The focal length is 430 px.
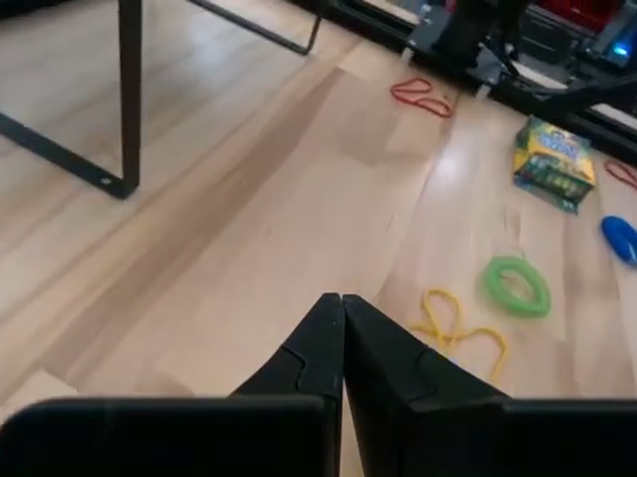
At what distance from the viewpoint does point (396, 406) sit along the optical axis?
0.203ft

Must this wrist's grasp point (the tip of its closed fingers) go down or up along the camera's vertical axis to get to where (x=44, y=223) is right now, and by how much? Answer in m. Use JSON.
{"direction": "up", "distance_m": 0.029}

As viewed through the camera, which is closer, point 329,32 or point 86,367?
point 86,367

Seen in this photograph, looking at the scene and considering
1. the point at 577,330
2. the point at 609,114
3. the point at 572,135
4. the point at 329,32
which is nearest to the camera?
the point at 577,330

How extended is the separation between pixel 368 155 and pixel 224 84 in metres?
0.149

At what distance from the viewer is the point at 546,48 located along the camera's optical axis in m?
3.452

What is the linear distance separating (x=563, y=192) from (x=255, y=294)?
13.51 inches

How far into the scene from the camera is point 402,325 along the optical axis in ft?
0.895

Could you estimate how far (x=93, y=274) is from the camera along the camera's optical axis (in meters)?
0.230

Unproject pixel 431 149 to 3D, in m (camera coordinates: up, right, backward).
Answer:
(0.088, 0.112, -0.430)

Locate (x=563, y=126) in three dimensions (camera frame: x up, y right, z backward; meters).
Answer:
(0.141, 0.308, -0.549)

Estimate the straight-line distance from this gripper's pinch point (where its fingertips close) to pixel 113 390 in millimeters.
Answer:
142

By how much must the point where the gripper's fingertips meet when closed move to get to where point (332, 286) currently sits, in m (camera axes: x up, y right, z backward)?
(-0.011, 0.002, -0.166)

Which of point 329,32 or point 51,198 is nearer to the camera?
point 51,198

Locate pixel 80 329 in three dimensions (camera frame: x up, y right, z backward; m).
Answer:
(-0.045, -0.119, -0.208)

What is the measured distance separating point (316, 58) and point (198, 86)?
0.165 meters

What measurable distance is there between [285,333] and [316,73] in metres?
0.320

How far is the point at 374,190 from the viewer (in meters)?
0.357

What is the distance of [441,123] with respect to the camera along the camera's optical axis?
18.61 inches

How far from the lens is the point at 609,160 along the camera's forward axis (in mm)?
541

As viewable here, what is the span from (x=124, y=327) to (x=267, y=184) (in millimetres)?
150

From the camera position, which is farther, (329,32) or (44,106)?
(329,32)

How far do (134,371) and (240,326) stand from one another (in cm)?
5.9

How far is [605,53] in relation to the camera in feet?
10.567

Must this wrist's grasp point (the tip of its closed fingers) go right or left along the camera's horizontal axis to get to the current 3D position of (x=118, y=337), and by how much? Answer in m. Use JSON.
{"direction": "left", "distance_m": 0.107}

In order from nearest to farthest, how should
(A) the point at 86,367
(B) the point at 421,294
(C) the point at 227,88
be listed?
(A) the point at 86,367 → (B) the point at 421,294 → (C) the point at 227,88

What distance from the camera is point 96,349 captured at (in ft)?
0.671
